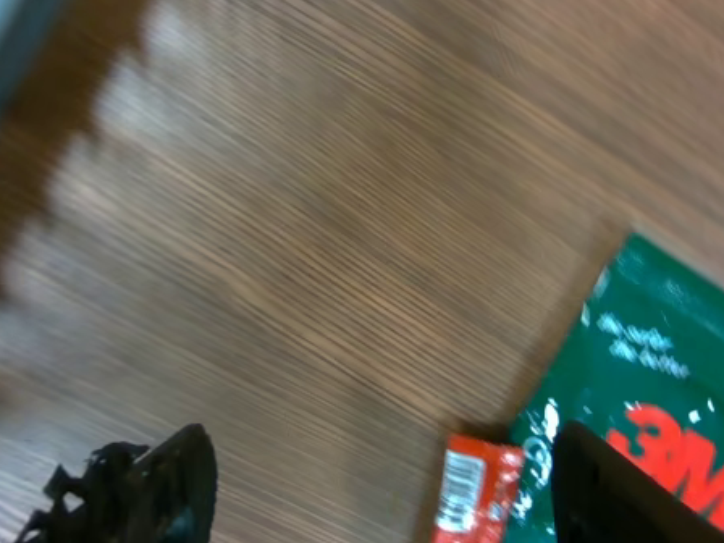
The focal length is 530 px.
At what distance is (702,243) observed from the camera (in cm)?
22.7

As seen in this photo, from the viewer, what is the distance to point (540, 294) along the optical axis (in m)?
0.23

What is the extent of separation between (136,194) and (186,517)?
0.16 meters

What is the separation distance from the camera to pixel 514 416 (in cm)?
23.2

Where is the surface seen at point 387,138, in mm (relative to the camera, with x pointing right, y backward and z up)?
(10, -213, 54)

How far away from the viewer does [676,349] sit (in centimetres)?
23.2

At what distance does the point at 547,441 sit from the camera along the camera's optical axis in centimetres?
23.4

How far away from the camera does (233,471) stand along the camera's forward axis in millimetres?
227

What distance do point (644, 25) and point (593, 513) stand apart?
216 mm

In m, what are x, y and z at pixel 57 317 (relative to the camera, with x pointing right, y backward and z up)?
(-0.121, -0.215, -0.018)

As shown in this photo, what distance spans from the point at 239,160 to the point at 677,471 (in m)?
0.24

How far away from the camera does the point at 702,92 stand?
218mm

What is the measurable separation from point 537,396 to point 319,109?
0.510ft

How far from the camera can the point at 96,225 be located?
0.691 feet

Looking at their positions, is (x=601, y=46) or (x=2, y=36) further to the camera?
(x=601, y=46)

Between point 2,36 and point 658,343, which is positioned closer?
point 2,36

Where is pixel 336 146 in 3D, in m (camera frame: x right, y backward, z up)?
(-0.010, -0.212, 0.050)

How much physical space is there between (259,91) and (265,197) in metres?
0.04

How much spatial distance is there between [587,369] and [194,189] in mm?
185

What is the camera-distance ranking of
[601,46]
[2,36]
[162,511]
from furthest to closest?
[601,46]
[2,36]
[162,511]

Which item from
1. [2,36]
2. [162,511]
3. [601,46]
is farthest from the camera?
[601,46]

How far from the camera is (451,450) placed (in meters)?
0.23
